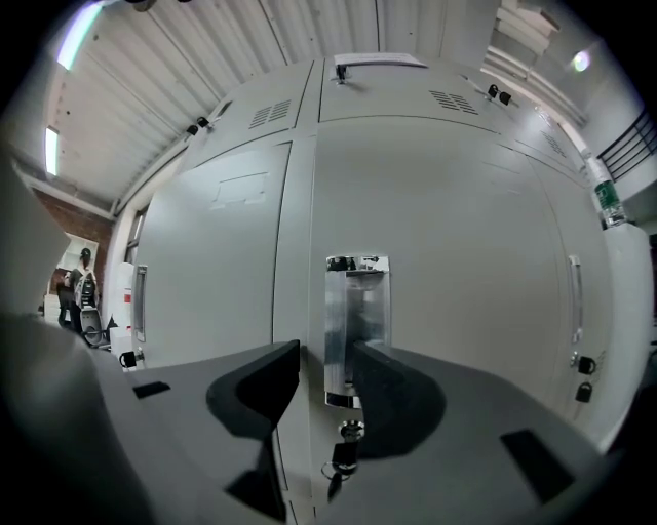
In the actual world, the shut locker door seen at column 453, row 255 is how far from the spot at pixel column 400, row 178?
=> roughly 0.075 m
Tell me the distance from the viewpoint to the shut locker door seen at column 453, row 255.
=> roughly 0.095 m
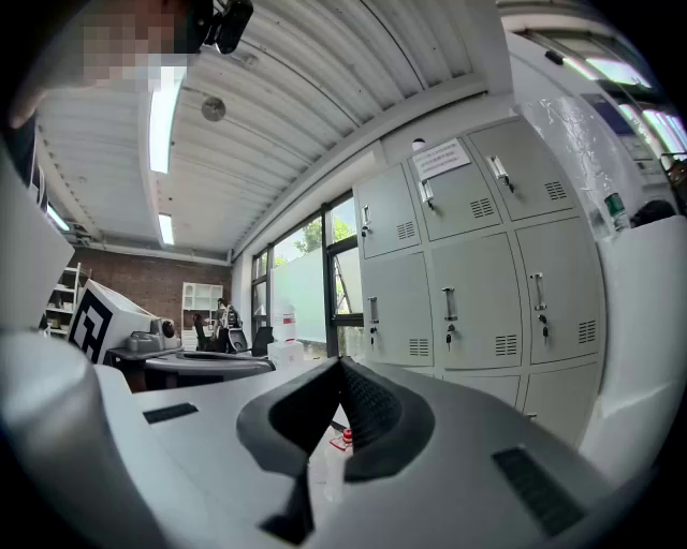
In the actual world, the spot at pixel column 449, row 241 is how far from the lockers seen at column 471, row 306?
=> roughly 0.228 m
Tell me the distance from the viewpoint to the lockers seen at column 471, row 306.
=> roughly 0.429 m
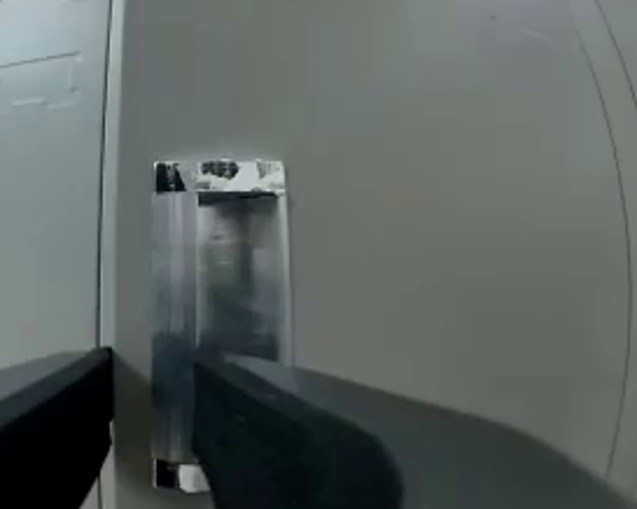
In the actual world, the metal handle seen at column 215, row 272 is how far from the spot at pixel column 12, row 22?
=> roughly 0.238 m
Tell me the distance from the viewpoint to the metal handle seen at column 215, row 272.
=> roughly 0.113 m
